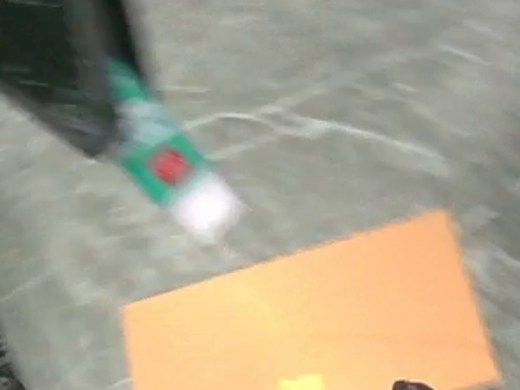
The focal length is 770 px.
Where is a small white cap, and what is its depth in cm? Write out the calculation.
Location: (206, 206)
Opposite edges: (187, 187), (228, 228)
Span in pixels = sqrt((228 - 187)^2 + (228 - 187)^2) = 58 px
Physical span: about 1.6 cm
Distance from the camera = focal length * physical span / span in pixels = 770 * 1.6 / 58 = 21.2 cm
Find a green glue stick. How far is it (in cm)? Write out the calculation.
Location: (165, 162)
Opposite edges: (119, 108), (223, 231)
Span in pixels = sqrt((223 - 119)^2 + (231 - 108)^2) = 161 px
Physical span: about 4.3 cm
Distance from the camera = focal length * physical span / span in pixels = 770 * 4.3 / 161 = 20.6 cm
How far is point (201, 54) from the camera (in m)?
0.552
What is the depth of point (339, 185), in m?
0.492
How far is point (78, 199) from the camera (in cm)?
55.5
